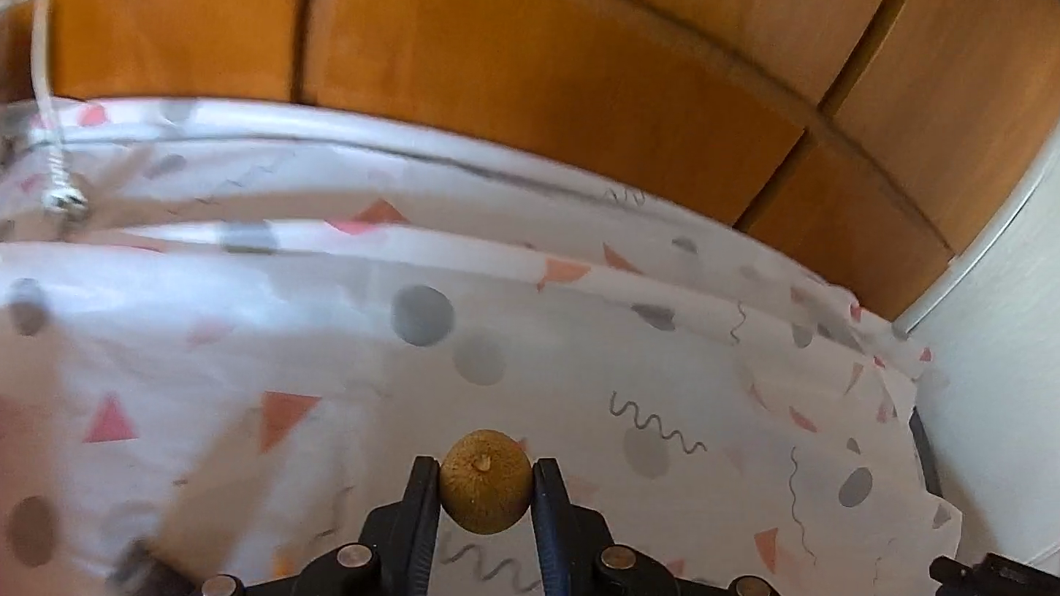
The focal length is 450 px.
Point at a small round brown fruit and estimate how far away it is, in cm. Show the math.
Pixel: (484, 491)
Opposite edges: (439, 482), (532, 482)
Size in pixels = 532 - 439 = 93 px
True size ≈ 2.3 cm
Distance = focal length * true size / size in pixels = 450 * 2.3 / 93 = 11.1 cm
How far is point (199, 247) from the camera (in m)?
0.18
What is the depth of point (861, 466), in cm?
21.7
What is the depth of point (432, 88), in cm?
26.7
